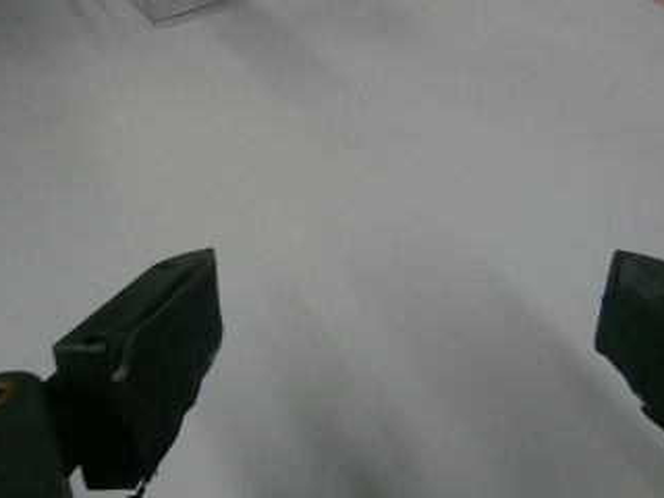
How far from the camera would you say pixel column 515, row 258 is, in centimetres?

Maybe 18.7 cm.

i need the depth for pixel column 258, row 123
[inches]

9.9 in from the camera.

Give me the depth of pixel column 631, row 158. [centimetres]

About 22.0 cm from the camera.

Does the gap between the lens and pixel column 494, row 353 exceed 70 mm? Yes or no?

Yes

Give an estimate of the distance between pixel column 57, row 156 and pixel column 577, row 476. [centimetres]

Just about 27.3 cm.

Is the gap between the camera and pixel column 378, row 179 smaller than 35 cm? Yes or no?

Yes

